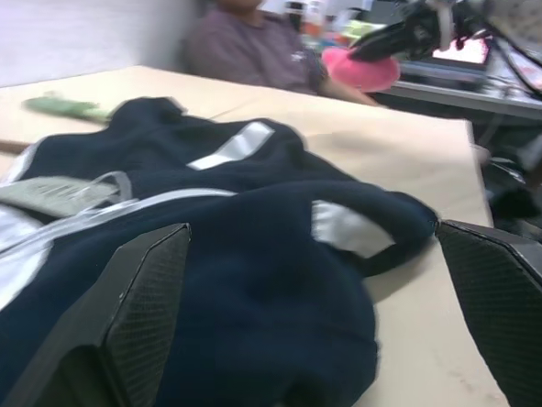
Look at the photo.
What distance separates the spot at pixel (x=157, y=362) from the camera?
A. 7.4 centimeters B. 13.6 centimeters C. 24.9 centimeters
A
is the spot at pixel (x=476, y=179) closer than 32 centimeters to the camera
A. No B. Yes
A
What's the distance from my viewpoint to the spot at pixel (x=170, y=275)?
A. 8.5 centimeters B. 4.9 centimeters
A
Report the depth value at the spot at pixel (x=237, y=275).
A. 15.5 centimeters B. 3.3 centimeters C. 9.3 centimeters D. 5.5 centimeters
A
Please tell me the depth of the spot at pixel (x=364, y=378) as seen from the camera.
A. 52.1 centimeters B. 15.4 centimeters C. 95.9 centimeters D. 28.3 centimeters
B
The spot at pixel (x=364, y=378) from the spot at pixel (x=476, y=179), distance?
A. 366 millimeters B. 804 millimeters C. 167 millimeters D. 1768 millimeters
A
